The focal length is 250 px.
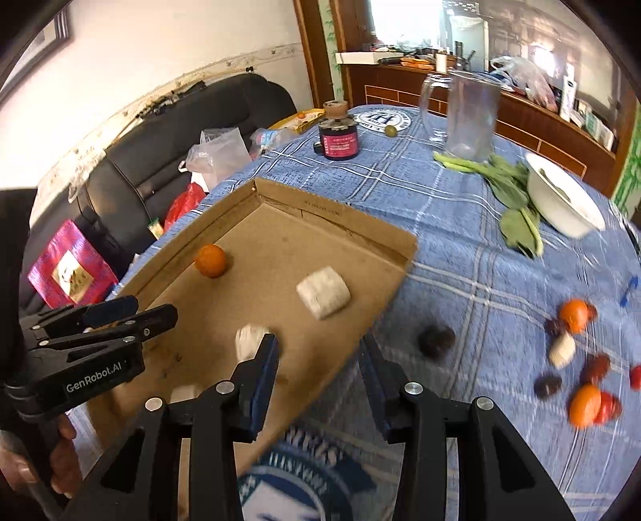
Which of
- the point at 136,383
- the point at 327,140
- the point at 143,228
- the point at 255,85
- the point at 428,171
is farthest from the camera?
the point at 255,85

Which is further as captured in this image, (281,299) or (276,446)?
(281,299)

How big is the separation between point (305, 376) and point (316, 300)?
0.181 ft

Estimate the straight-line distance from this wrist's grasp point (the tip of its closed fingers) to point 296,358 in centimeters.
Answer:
5.3

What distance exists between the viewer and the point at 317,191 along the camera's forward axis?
0.30 m

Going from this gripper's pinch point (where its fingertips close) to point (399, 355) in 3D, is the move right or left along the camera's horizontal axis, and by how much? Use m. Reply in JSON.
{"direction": "right", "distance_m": 0.059}

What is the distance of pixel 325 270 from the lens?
182 mm

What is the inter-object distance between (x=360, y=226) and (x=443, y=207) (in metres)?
0.12

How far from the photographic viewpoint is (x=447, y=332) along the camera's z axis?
0.15 metres

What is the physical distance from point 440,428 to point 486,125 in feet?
1.23

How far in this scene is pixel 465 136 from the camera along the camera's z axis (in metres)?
0.27

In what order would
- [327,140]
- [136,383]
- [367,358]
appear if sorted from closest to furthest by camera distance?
[367,358], [136,383], [327,140]

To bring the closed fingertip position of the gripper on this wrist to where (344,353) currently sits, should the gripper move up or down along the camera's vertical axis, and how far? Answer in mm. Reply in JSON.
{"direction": "down", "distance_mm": 20}

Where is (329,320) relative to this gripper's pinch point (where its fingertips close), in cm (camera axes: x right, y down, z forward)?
(0.9, -0.2, 6.0)

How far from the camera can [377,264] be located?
0.703 feet

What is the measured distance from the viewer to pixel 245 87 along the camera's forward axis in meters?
0.87

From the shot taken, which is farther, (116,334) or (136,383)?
(136,383)

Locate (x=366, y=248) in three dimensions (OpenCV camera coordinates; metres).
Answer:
(0.046, -0.026, 0.222)

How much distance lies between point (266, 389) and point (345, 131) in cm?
33.5

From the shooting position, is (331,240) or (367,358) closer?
(367,358)

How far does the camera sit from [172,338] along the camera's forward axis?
0.20 metres

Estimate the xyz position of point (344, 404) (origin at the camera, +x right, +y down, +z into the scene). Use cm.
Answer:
(1.9, 8.7, 15.2)

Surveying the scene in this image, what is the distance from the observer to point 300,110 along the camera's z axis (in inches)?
48.20

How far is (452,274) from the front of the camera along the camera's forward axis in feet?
0.65

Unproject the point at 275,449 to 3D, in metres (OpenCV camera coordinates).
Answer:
(-0.028, 0.119, 0.137)

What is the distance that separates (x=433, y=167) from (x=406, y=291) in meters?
0.22

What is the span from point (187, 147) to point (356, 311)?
40.32 inches
